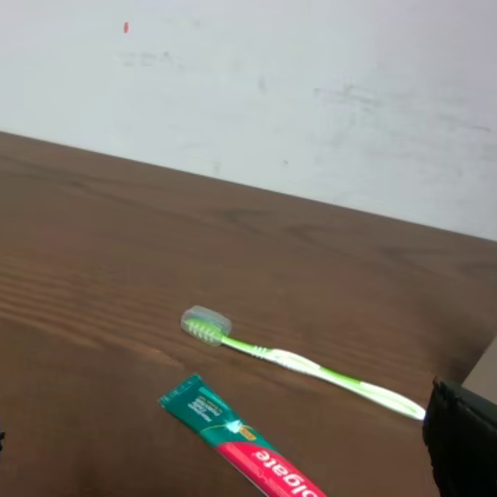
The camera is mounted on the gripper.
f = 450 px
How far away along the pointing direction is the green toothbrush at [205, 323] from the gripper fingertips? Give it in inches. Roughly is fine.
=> 9 inches
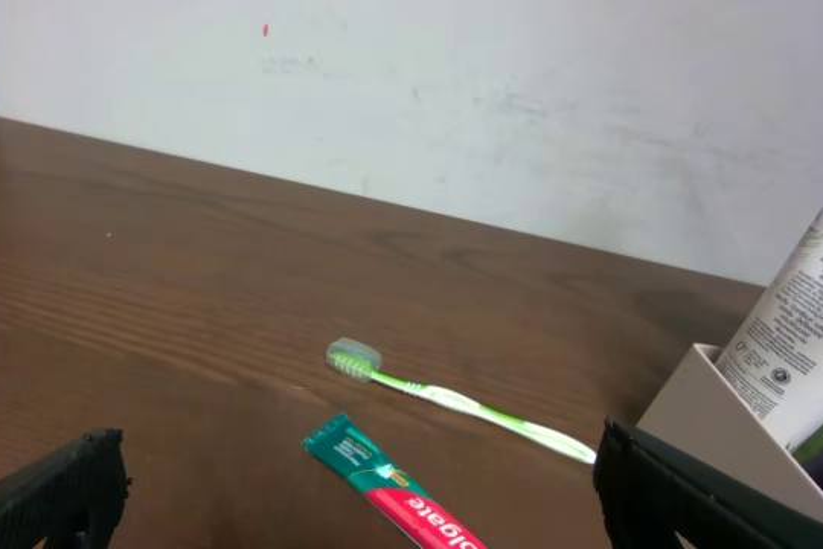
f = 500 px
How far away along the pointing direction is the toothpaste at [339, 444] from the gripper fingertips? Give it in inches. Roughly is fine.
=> 6 inches
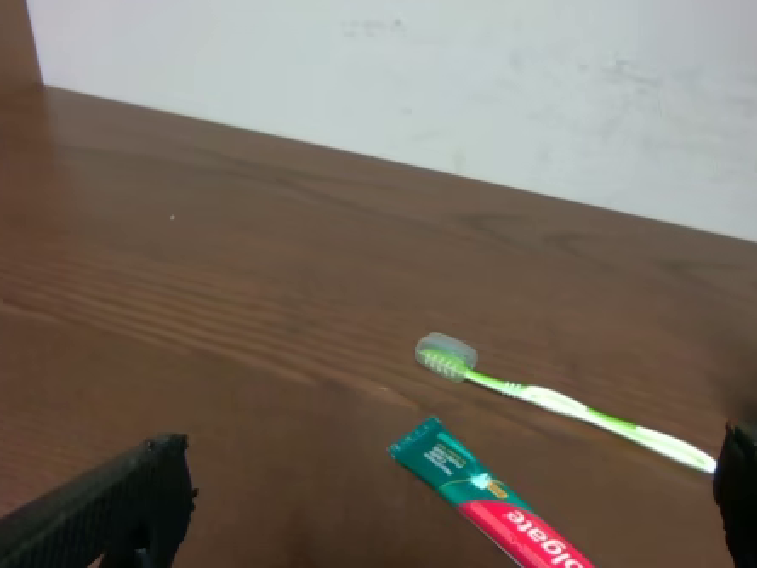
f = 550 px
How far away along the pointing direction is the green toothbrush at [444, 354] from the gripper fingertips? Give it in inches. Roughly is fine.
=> 9 inches
